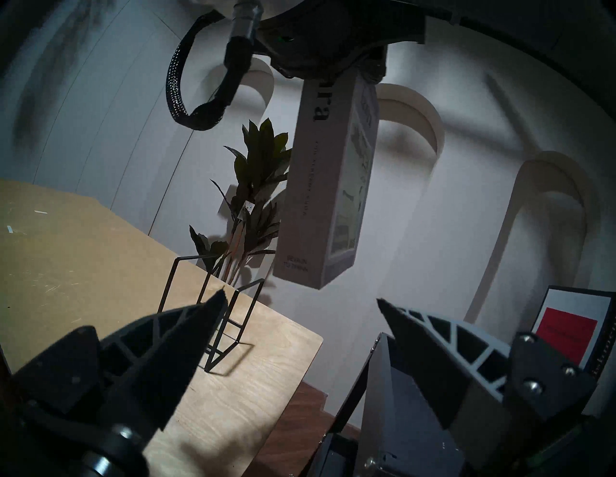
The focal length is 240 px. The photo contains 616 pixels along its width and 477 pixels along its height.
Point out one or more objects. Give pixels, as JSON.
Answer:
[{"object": "rack", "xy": [230, 315]}]

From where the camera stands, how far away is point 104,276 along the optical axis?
1.442 feet

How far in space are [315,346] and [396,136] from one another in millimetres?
1605

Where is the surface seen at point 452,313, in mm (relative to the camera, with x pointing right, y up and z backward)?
(856, -433, -1277)

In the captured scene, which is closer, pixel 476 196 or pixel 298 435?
pixel 298 435

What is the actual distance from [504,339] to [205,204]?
2490mm

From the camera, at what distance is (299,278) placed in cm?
20.4

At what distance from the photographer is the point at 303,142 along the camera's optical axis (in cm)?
19.8

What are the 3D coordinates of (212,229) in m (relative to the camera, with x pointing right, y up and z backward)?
(-0.698, 0.071, -1.745)

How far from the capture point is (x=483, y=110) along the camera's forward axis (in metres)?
1.32

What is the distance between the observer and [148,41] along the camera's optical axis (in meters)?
1.61

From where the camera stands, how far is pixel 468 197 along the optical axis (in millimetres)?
1313

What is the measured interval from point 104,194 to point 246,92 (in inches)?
64.57

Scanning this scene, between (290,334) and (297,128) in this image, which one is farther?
(290,334)

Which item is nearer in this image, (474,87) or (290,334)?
(290,334)

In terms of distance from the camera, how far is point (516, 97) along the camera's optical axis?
1261mm

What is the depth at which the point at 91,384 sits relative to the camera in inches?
1.83

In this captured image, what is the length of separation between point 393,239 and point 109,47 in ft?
8.68
